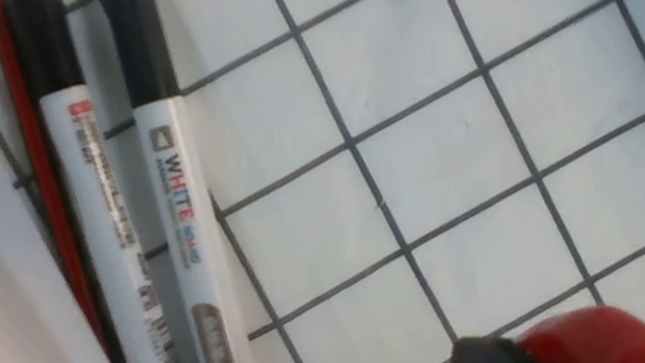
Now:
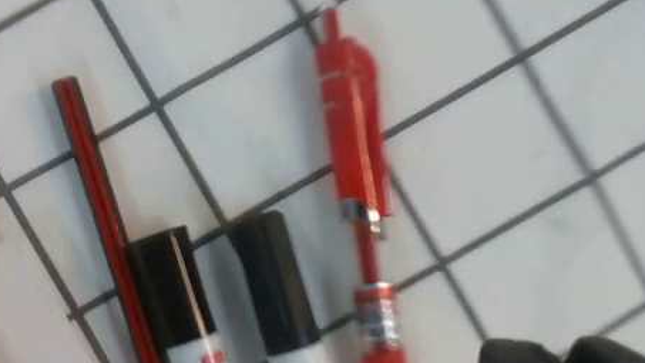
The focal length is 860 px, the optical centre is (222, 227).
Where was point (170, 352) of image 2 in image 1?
[42, 101]
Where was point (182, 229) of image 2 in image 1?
out of view
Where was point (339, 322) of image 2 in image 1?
[201, 85]
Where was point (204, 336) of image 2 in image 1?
[72, 86]
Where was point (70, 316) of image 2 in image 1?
out of view
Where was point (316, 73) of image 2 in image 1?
out of view
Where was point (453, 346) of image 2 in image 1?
[302, 109]
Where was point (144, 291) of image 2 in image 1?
[18, 43]
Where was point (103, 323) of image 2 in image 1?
out of view
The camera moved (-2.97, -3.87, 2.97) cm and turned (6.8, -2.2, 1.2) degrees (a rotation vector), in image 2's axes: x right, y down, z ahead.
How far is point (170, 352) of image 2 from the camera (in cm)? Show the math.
In image 1: (42, 101)
Lens distortion: small
Without the rotation = (42, 101) rotated by (-6.8, 2.2, -1.2) degrees = (76, 208)
Parallax in y = 208 − 352 = -144 px
Pixels from centre = 208 − 227 = -19 px
Depth = (focal length × move down − pixels from centre × move ahead) ÷ parallax = (860 × (-3.87) − (-19) × 2.97) ÷ (-144) = (-3328.2 − (-56.43)) ÷ (-144) = -3271.77 ÷ (-144) = 22.7 cm
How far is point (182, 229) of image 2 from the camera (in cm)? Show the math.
In image 1: out of view, so can't triangulate
Depth by eye ≈ 22.8 cm
